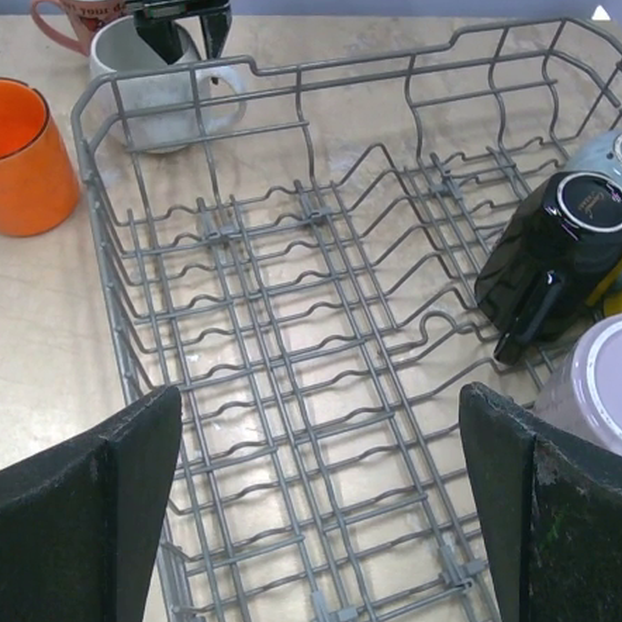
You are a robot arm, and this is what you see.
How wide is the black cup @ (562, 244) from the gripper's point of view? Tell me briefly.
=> Looks like 72 mm.
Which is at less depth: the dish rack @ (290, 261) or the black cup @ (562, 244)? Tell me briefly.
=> It looks like the black cup is nearer.
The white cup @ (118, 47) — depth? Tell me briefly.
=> That's 451 mm.
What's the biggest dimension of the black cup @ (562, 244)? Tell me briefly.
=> I'd say 121 mm.
